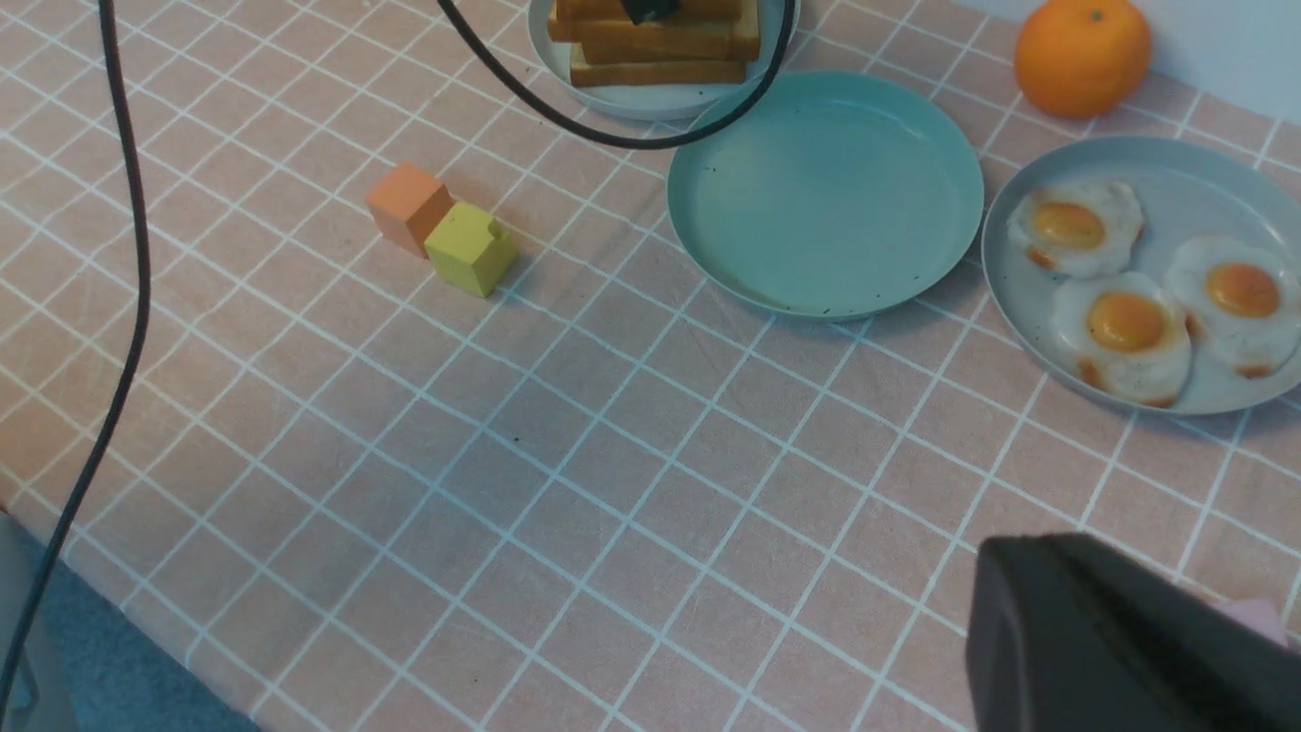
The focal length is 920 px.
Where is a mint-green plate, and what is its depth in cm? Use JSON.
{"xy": [828, 194], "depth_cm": 57.3}
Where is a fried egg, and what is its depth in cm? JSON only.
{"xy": [1077, 220], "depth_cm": 53.9}
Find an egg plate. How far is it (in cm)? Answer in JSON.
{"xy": [1203, 194], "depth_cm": 55.4}
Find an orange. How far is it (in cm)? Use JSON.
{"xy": [1086, 37], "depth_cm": 55.3}
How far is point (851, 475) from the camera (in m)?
0.483
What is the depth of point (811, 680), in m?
0.433
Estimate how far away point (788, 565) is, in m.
0.461
